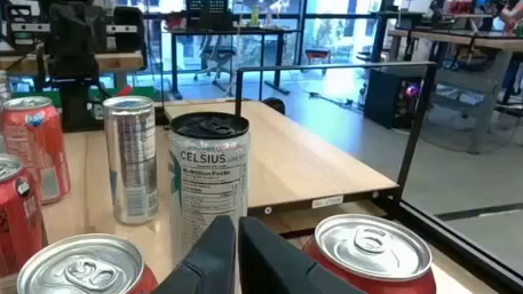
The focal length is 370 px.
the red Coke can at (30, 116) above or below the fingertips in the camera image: above
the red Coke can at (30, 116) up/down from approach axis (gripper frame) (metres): 0.031 down
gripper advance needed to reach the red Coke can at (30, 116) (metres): 0.310
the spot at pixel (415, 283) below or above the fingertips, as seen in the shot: below
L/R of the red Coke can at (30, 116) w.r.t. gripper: left
